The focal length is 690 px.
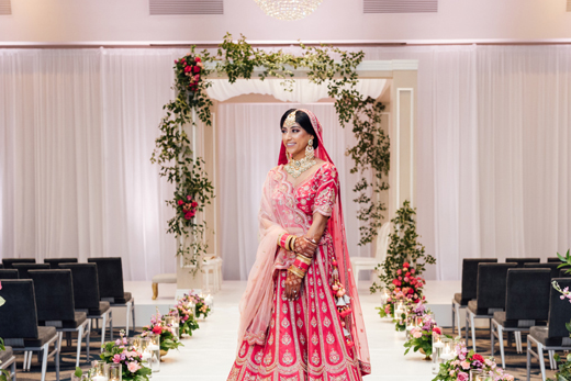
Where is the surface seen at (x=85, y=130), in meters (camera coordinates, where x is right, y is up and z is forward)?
(-3.02, 0.90, 10.53)

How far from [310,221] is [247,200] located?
839cm

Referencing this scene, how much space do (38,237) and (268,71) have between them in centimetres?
479

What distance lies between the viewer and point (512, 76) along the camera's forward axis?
1042 cm

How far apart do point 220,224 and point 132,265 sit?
1.48 metres

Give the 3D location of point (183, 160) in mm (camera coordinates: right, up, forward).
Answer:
(-1165, 336, 7977)

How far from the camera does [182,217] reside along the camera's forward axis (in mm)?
7897

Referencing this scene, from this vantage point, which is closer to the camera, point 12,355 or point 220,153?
point 12,355

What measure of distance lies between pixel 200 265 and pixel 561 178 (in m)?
5.77

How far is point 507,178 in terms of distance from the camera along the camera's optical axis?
410 inches

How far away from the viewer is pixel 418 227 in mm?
10545

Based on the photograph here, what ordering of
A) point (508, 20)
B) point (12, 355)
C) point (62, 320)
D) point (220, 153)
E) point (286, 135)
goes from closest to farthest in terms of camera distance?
point (286, 135), point (12, 355), point (62, 320), point (508, 20), point (220, 153)

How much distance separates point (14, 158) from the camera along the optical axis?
10468 millimetres

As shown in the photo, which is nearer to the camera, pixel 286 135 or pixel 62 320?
pixel 286 135

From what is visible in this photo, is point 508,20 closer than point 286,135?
No

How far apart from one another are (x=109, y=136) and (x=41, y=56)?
1.55m

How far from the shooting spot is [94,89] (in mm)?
10515

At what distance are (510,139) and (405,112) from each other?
115 inches

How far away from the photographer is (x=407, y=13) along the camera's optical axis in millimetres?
9830

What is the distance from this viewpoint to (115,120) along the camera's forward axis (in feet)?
34.4

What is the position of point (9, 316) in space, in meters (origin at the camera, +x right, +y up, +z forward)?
(-1.83, -0.84, 4.56)

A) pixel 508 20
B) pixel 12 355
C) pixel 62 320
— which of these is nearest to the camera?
pixel 12 355

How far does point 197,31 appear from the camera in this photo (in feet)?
32.3
